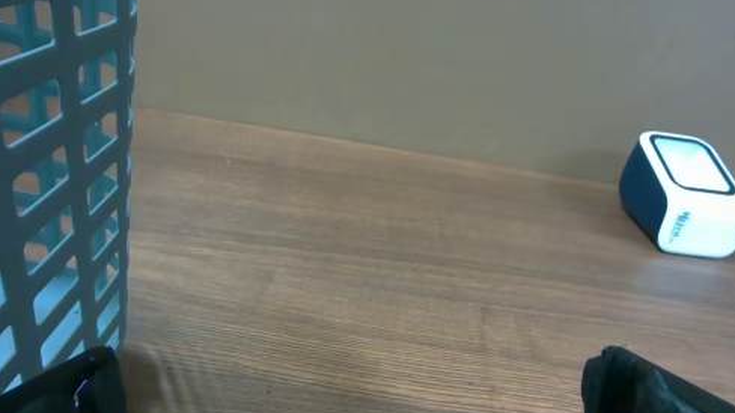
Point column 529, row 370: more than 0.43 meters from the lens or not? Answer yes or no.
No
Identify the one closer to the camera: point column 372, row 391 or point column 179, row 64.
Point column 372, row 391
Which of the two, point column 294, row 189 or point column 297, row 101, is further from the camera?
Point column 297, row 101
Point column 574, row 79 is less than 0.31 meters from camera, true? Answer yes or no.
No
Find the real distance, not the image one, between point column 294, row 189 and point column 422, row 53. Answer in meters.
0.222 meters
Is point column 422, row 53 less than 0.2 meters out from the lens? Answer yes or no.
No
